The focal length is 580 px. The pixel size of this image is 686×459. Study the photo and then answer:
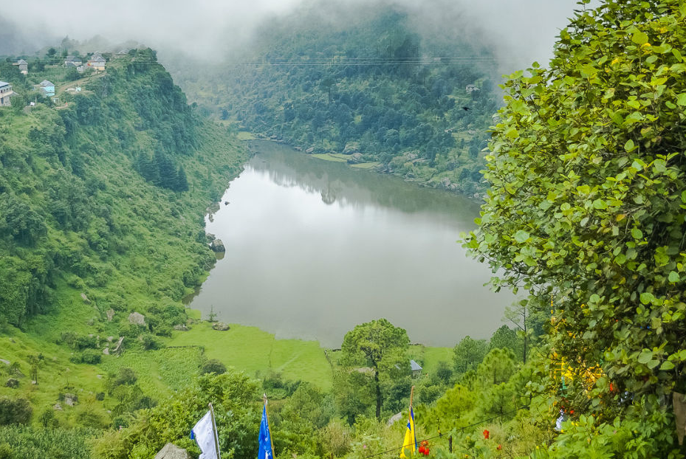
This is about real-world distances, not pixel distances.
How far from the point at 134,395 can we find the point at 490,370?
17219mm

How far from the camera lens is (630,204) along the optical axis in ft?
13.6

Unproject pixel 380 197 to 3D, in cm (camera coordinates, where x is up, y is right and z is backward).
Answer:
(381, 428, -6785)

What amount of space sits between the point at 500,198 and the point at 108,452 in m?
10.7

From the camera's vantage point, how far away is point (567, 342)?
591 centimetres

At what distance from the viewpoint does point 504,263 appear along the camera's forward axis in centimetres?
617

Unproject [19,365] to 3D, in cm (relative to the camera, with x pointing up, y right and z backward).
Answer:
(-673, -1601, -2794)

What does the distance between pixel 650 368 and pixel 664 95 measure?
5.92 feet

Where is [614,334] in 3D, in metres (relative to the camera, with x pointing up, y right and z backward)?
(-0.76, 1.96, -4.44)

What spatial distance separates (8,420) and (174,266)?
20.8 m

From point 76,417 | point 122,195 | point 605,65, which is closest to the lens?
point 605,65

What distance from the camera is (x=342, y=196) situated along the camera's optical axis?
6732 centimetres

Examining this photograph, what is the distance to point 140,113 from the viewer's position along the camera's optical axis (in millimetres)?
65035

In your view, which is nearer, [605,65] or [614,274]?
[614,274]

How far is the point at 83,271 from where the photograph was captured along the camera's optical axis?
3847cm

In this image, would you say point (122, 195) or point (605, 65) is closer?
point (605, 65)

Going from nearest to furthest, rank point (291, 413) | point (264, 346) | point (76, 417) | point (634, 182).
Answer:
point (634, 182) → point (291, 413) → point (76, 417) → point (264, 346)

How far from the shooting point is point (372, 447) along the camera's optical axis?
10.5 meters

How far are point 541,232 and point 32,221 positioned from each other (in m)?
38.2

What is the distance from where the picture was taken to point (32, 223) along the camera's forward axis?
3660cm

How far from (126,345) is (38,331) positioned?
5.18 meters

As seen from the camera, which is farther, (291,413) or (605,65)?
(291,413)

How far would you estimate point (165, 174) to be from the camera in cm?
5872
